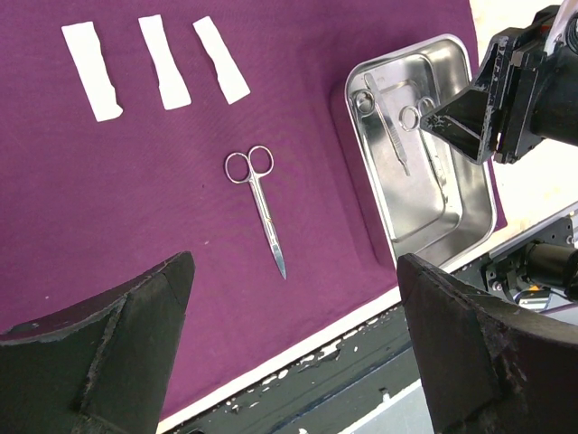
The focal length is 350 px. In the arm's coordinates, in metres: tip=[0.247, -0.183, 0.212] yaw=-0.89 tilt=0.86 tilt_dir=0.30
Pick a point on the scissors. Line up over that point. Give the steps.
Scissors: at (254, 175)
Going straight down, the gripper lands at: (215, 219)
Offset right in the image ~ 0.038 m
Offset up in the image ~ 0.041 m
Image right, in the arm's axes = (cos(yaw), sin(yaw)) = (cos(-0.89), sin(-0.89)) = (0.629, -0.777)
Image up, in the arm's axes = (-sin(yaw), cos(yaw)) = (0.777, 0.629)
Move = offset right * image right + offset up * image up = 0.038 * (0.629, -0.777) + 0.041 * (0.777, 0.629) = (0.056, -0.004) m
Target = tip + move = (0.247, -0.183) + (0.056, -0.004) = (0.303, -0.187) m
Distance to move = sqrt(0.056**2 + (-0.004)**2) = 0.056 m
Lined up to begin with (within 0.02 m)? 0.056 >= 0.02, so no
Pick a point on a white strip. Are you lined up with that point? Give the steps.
White strip: at (231, 81)
Going straight down, the gripper lands at: (215, 219)
Offset right in the image ~ 0.017 m
Offset up in the image ~ 0.126 m
Image right, in the arm's axes = (cos(yaw), sin(yaw)) = (cos(-0.89), sin(-0.89)) = (0.629, -0.777)
Image up, in the arm's axes = (-sin(yaw), cos(yaw)) = (0.777, 0.629)
Move = offset right * image right + offset up * image up = 0.017 * (0.629, -0.777) + 0.126 * (0.777, 0.629) = (0.109, 0.066) m
Target = tip + move = (0.247, -0.183) + (0.109, 0.066) = (0.356, -0.117) m
Distance to move = sqrt(0.109**2 + 0.066**2) = 0.127 m
Lined up (within 0.02 m)? 0.127 >= 0.02, so no
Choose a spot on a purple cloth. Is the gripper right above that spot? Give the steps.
Purple cloth: at (103, 199)
Going straight down, the gripper lands at: (215, 219)
Offset right in the image ~ -0.093 m
Offset up in the image ~ 0.022 m
Image right, in the arm's axes = (cos(yaw), sin(yaw)) = (cos(-0.89), sin(-0.89)) = (0.629, -0.777)
Image up, in the arm's axes = (-sin(yaw), cos(yaw)) = (0.777, 0.629)
Move = offset right * image right + offset up * image up = -0.093 * (0.629, -0.777) + 0.022 * (0.777, 0.629) = (-0.041, 0.086) m
Target = tip + move = (0.247, -0.183) + (-0.041, 0.086) = (0.206, -0.097) m
Distance to move = sqrt((-0.041)**2 + 0.086**2) = 0.095 m
Lined up (within 0.02 m)? 0.095 >= 0.02, so no
